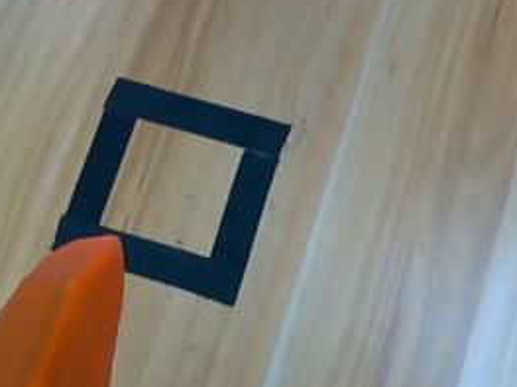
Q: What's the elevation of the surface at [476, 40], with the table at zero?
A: It's 0.000 metres up.
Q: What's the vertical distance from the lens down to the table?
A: The camera is at 0.393 metres.
